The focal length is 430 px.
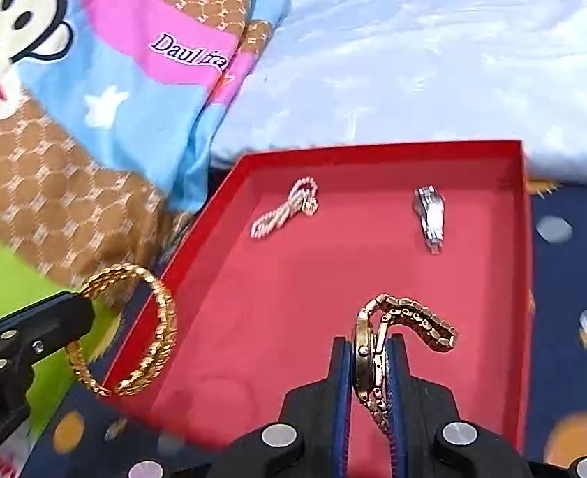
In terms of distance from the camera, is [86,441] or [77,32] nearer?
[86,441]

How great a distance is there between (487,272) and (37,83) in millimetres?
484

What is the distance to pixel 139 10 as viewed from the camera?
1.709ft

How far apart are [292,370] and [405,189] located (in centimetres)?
17.4

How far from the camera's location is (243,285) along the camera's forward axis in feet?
1.115

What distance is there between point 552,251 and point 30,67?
540mm

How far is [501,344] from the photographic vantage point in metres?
0.227

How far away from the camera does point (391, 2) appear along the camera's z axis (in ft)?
2.012

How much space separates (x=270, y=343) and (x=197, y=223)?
0.369 ft

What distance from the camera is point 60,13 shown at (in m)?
0.421

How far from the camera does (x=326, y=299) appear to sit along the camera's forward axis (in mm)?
302

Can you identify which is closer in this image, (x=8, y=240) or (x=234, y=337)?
(x=234, y=337)

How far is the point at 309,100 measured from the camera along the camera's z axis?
0.436 meters

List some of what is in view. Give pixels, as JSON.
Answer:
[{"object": "gold link-band wristwatch", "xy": [363, 348]}]

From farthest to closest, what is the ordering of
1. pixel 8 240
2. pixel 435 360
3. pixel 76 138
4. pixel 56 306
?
pixel 76 138
pixel 8 240
pixel 435 360
pixel 56 306

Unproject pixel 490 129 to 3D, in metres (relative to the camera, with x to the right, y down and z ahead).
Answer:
(0.156, -0.090, 0.315)

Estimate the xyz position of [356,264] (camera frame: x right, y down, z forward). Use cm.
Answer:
(4.6, 1.9, 31.5)

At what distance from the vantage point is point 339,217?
35.7cm
